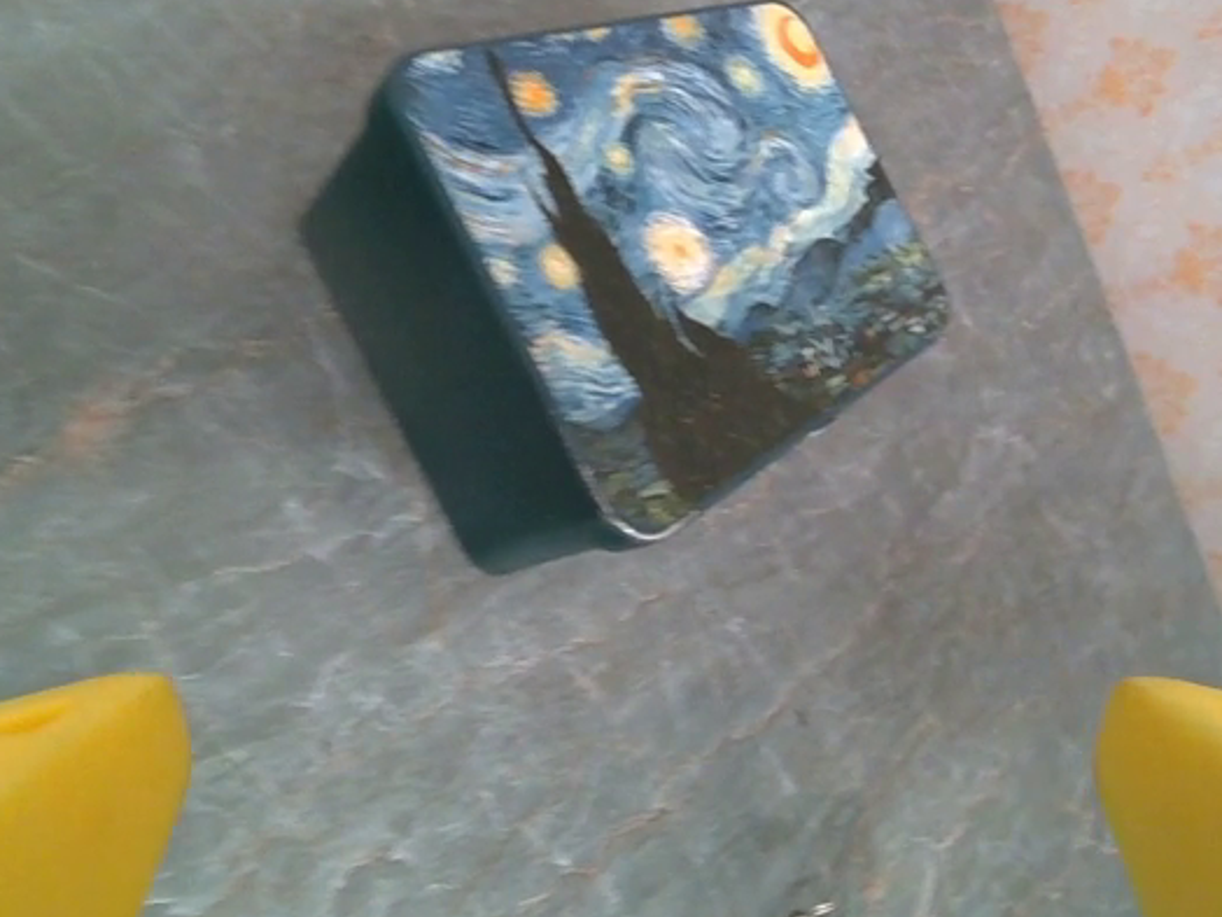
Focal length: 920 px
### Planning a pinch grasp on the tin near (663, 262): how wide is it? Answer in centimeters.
It measures about 12.6 cm.

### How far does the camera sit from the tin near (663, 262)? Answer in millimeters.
Depth: 240 mm.

